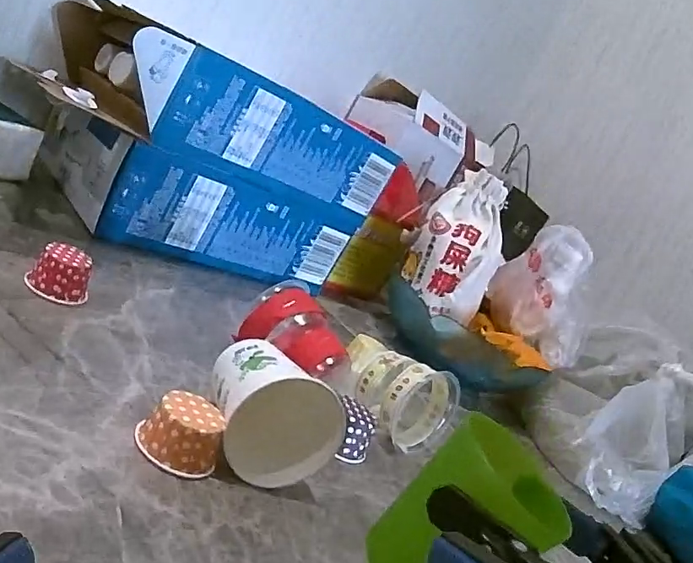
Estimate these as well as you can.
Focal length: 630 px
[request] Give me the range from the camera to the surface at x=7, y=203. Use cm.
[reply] 53 cm
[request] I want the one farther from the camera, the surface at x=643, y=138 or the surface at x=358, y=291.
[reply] the surface at x=643, y=138
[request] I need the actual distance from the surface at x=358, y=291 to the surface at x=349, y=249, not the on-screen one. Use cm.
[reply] 8 cm
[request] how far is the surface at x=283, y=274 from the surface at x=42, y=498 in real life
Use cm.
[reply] 51 cm
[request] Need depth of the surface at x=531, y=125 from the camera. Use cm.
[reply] 127 cm
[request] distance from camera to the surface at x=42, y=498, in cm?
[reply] 24 cm
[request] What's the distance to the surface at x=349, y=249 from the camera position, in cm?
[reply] 83 cm
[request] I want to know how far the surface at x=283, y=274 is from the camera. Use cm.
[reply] 74 cm
